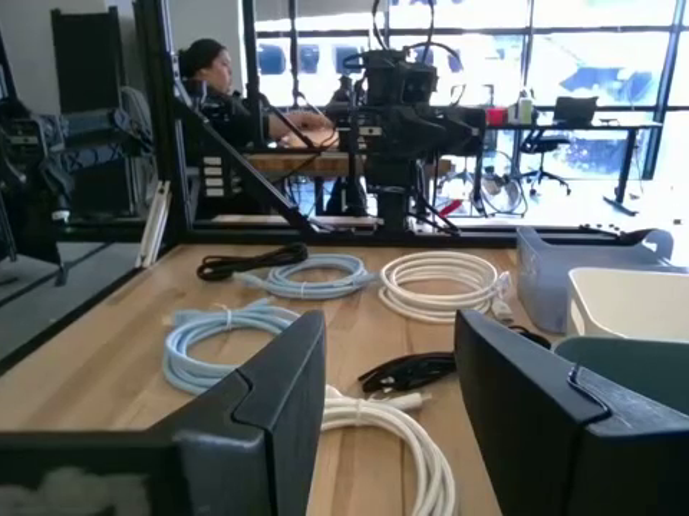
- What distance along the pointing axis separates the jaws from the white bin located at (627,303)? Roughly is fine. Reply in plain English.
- The approach depth from the fingertips to the white bin located at (627,303) is about 30 cm.
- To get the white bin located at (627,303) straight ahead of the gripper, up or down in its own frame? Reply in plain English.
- In the gripper's frame, the vertical direction toward the white bin located at (627,303) is down.
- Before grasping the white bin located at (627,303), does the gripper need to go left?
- nope
